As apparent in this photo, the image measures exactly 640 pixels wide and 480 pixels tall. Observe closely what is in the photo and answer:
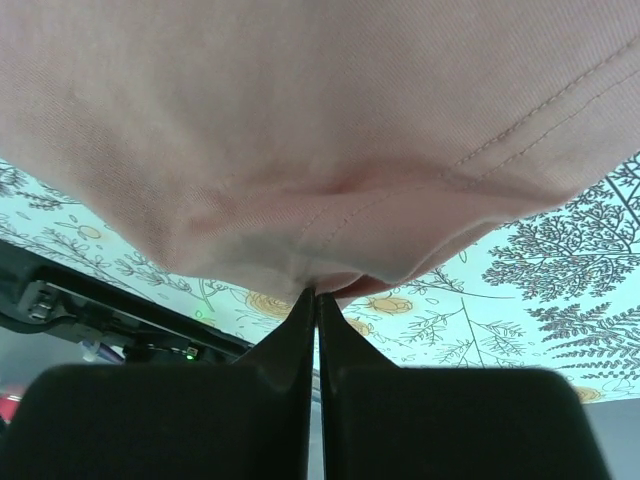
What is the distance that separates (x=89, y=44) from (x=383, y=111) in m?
0.08

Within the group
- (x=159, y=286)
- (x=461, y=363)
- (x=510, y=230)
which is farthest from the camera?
(x=461, y=363)

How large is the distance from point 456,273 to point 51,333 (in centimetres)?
29.2

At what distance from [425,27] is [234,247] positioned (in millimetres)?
90

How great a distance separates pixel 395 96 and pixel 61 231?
160mm

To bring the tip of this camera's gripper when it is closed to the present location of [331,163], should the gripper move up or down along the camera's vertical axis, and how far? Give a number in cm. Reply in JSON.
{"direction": "up", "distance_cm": 4.4}

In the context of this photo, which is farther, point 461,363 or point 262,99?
point 461,363

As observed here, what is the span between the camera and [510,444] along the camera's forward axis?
3.0 centimetres

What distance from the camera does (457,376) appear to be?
0.03 m

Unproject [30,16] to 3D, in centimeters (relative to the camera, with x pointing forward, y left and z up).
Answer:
(9.5, 7.1, 5.6)

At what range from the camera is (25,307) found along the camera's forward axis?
9.62 inches

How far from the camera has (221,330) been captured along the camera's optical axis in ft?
0.83

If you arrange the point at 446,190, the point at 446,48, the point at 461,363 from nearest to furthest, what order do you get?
the point at 446,48 < the point at 446,190 < the point at 461,363

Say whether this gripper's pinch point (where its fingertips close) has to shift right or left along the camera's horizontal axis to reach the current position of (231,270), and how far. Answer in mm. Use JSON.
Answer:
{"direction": "left", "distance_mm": 33}

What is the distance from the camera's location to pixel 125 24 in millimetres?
94

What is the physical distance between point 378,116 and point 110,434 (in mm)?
94

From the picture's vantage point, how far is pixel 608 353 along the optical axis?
211mm

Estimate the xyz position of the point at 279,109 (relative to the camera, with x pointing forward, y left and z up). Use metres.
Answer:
(0.108, 0.011, 0.037)

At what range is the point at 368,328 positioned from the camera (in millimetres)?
222

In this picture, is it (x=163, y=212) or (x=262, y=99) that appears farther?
(x=163, y=212)

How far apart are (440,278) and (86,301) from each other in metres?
0.21

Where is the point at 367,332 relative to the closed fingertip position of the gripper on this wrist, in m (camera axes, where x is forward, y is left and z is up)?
(0.078, -0.029, -0.032)

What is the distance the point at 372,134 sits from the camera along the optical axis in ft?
0.36

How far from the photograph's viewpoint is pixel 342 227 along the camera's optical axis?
0.12 metres

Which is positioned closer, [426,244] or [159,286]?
[426,244]

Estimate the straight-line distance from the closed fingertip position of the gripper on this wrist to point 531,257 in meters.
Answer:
0.08

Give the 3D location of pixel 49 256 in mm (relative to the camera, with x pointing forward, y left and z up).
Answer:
(197, 138, -6)
